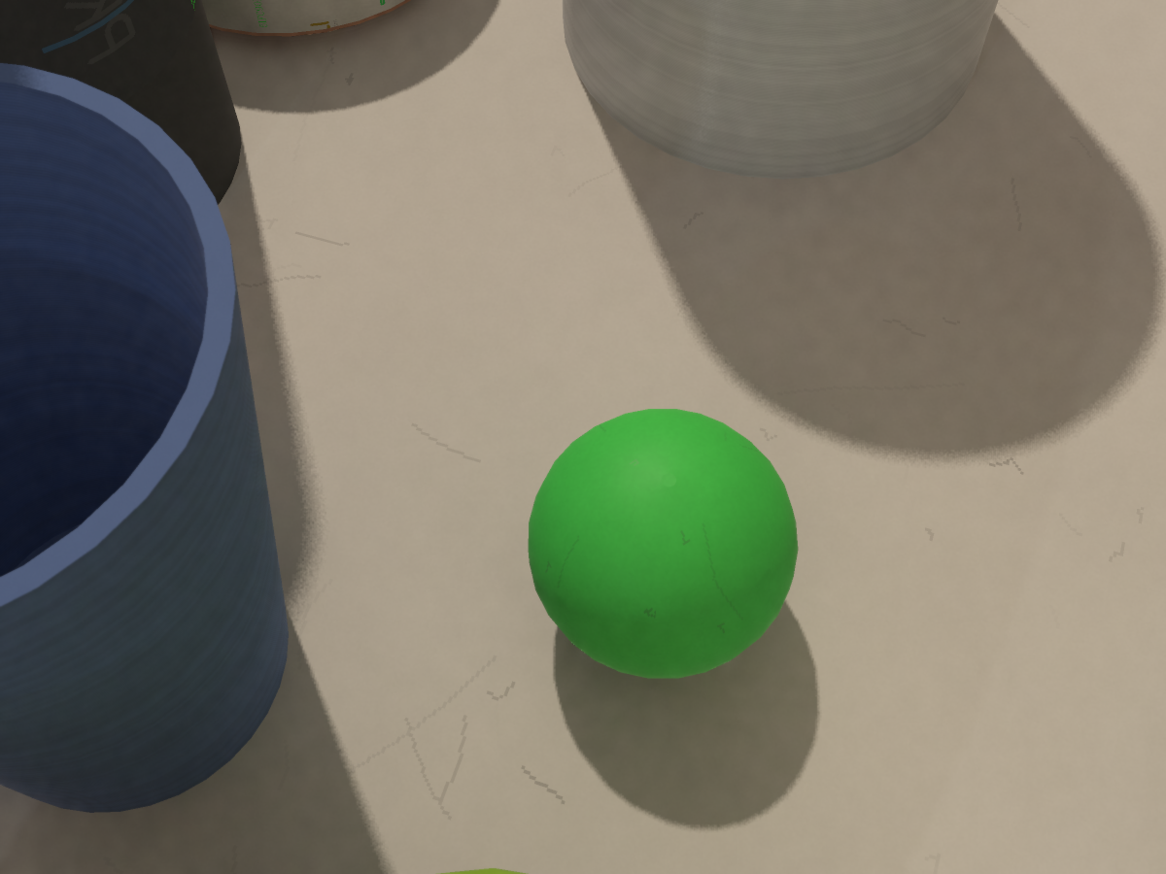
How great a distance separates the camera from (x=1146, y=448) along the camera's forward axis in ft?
0.867

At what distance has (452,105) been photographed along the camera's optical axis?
1.000 ft

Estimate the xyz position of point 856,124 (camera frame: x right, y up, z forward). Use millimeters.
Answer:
(53, 61, 283)

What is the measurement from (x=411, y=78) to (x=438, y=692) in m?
0.137

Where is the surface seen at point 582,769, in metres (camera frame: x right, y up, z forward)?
(0.000, -0.054, 0.235)

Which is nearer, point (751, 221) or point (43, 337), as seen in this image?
point (43, 337)

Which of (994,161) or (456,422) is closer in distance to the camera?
(456,422)

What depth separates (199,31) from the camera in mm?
267

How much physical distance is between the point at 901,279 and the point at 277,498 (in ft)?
0.414

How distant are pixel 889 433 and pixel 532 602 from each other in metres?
0.073

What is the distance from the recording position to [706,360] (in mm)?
274

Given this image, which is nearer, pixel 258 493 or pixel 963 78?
pixel 258 493

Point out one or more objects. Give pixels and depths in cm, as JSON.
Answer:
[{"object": "ball", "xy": [663, 543], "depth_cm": 21.0}]

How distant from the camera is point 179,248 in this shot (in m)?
0.182

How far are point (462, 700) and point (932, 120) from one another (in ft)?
0.502

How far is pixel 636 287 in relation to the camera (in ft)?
0.925

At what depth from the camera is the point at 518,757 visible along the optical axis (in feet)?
0.775

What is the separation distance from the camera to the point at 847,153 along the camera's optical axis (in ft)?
0.954
